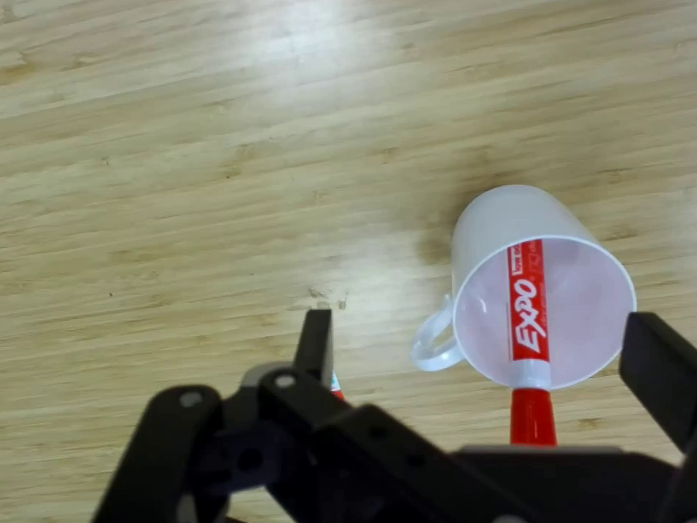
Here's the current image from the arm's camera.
A straight line from the table seen at [133, 219] to the marker seen at [530, 335] would be 9.0 in long.
In the real scene, the spot at pixel [534, 305] and the cup seen at [515, 214] are separated by 1.6 in, point to point.
The distance between the lens and the table seen at [133, 219] is 12.5 in.
Seen from the camera, the marker seen at [530, 335] lies at a depth of 8.7 in.
The camera's distance to the cup seen at [515, 214] comes out to 9.2 in.
Of the spot at pixel [668, 488] and the spot at pixel [20, 167], the camera is closer to the spot at pixel [668, 488].
The depth at the spot at pixel [678, 314] is 11.6 in.
